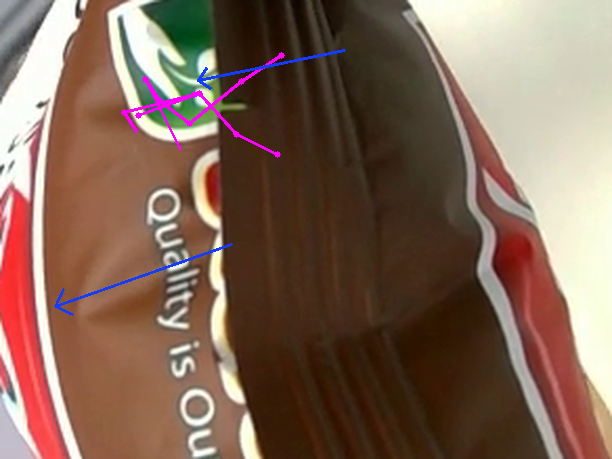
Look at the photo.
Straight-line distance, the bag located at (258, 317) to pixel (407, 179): 19 mm.
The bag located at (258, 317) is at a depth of 67 mm.
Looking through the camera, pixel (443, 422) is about 70 mm away.
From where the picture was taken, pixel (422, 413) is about 69 mm away.
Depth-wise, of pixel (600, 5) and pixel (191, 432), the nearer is pixel (191, 432).
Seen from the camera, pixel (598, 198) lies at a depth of 462 mm.
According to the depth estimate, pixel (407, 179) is 74 mm from the camera.
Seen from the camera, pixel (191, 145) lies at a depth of 73 mm.
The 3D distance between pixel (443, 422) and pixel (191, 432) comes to 21 mm.
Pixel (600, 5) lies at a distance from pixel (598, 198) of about 110 mm.
